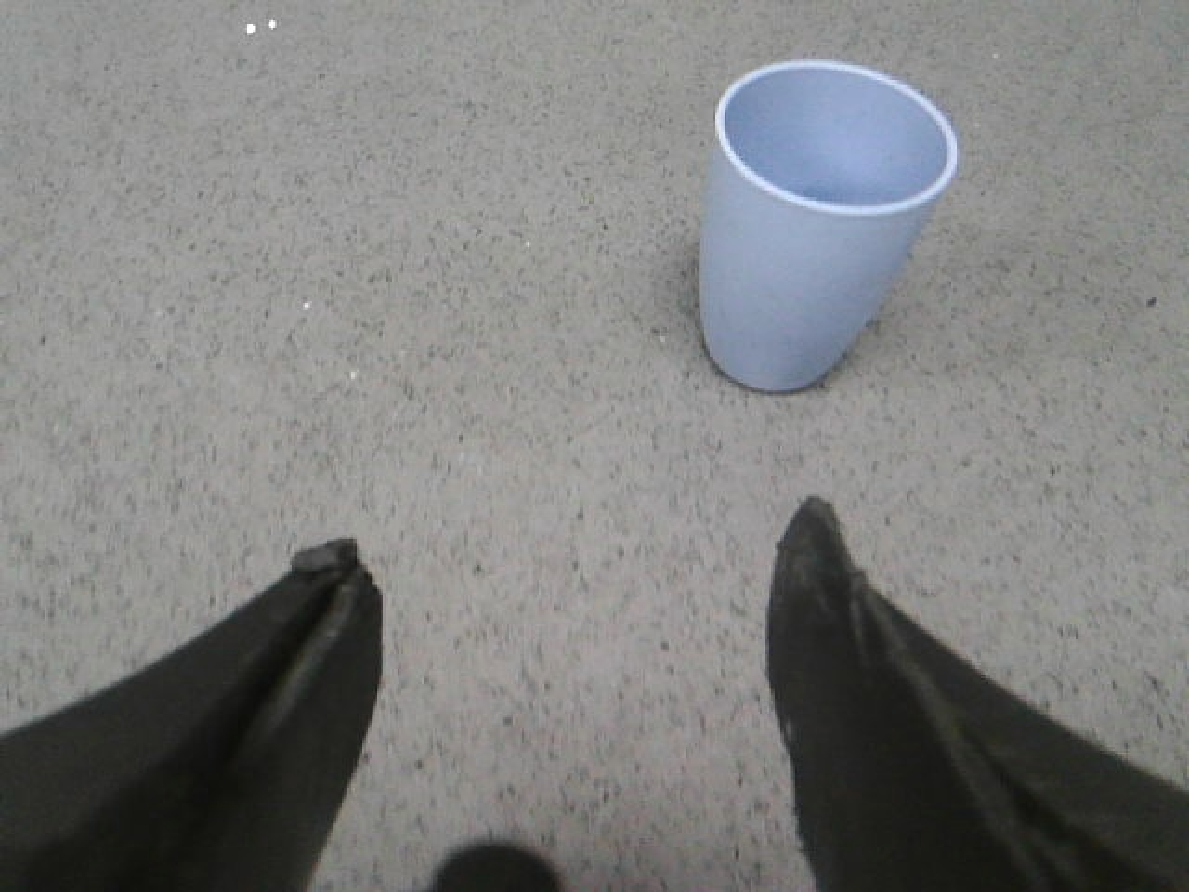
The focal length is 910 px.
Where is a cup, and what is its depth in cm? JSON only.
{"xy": [836, 158], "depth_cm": 34.1}
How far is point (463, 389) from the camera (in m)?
0.36
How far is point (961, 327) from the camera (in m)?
0.39
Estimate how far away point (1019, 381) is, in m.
0.38
